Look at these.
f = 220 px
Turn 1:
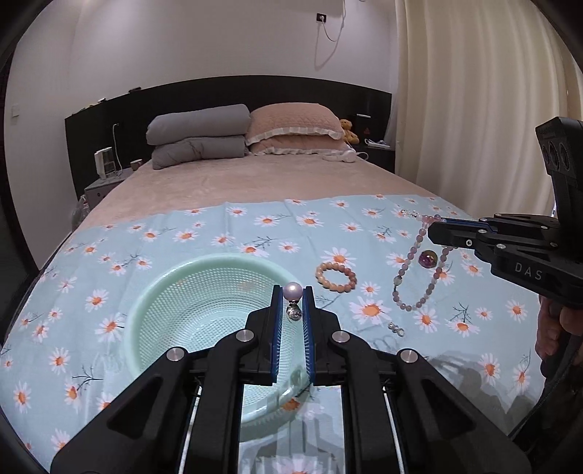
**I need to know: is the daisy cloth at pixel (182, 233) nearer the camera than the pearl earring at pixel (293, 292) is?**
no

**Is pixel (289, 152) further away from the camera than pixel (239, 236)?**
yes

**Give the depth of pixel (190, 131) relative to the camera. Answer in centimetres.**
~109.3cm

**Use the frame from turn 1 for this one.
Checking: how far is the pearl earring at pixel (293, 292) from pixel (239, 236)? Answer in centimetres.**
~37.1cm

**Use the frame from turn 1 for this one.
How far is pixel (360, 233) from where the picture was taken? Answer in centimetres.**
~50.1cm

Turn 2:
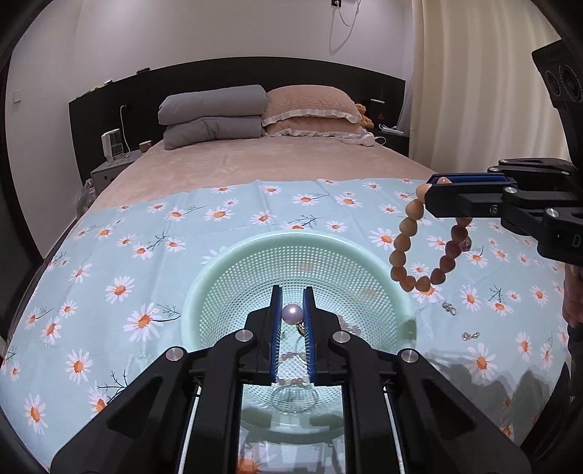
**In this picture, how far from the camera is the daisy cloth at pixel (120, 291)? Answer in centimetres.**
~26.1cm

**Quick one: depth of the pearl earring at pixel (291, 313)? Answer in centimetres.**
~11.8cm

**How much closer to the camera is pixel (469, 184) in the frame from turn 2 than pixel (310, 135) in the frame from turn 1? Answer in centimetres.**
127.0cm

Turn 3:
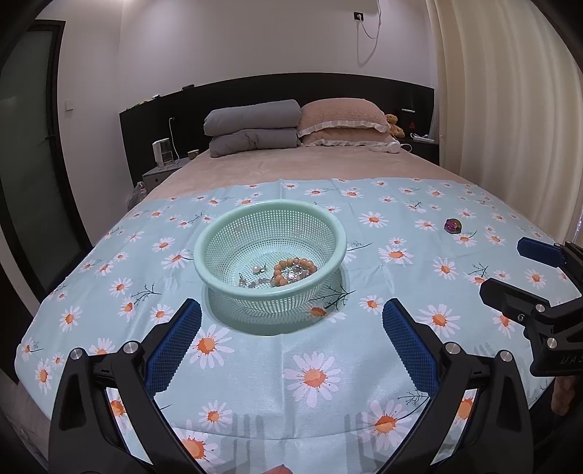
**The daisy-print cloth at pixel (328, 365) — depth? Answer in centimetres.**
~21.0cm

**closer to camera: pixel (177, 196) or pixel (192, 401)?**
pixel (192, 401)

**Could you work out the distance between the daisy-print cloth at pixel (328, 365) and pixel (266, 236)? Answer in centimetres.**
~24.9cm

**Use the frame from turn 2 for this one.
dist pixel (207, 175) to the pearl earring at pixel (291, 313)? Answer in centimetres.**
~64.6cm

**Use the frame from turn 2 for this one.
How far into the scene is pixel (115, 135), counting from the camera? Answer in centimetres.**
~105.9cm

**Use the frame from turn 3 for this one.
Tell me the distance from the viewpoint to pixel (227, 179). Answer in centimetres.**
~83.3cm

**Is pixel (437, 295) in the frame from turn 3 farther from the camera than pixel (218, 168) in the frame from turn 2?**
no

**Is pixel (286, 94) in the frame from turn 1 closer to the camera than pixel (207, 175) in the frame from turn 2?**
no

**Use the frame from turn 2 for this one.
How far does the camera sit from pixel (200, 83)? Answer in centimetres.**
~122.5cm

